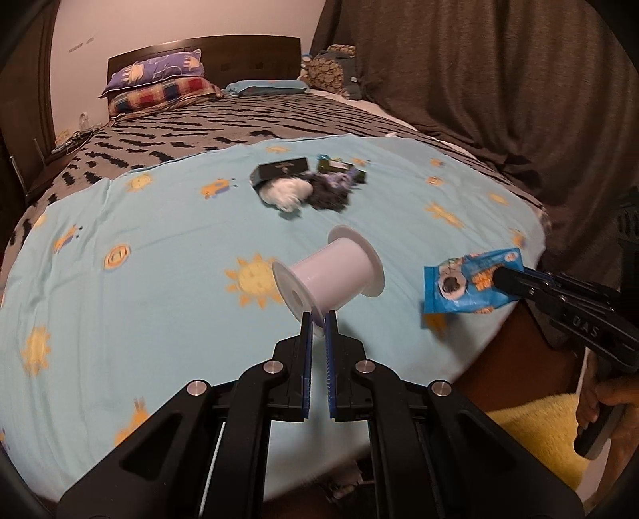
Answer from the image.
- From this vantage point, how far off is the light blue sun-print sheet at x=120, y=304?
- The camera is 18.2 centimetres from the light blue sun-print sheet at x=120, y=304.
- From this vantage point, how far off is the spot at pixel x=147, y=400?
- The camera is 12.8 centimetres from the spot at pixel x=147, y=400.
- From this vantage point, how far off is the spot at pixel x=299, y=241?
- The camera is 27.7 centimetres from the spot at pixel x=299, y=241.
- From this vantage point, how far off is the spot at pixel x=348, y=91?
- The camera is 138.2 centimetres from the spot at pixel x=348, y=91.
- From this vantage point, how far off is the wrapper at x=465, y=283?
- The camera is 17.4 centimetres from the wrapper at x=465, y=283.
